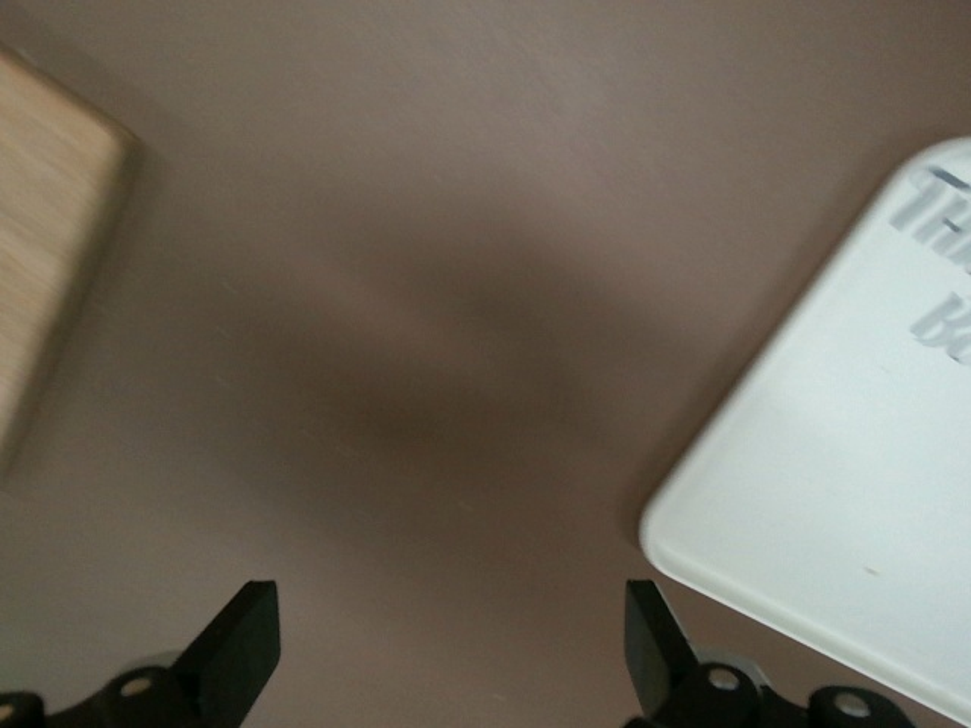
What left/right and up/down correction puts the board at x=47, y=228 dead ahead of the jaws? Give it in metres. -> Left by 0.21 m / up by 0.12 m.
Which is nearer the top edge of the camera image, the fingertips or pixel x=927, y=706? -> The fingertips.
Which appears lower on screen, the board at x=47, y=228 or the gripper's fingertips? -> The gripper's fingertips.
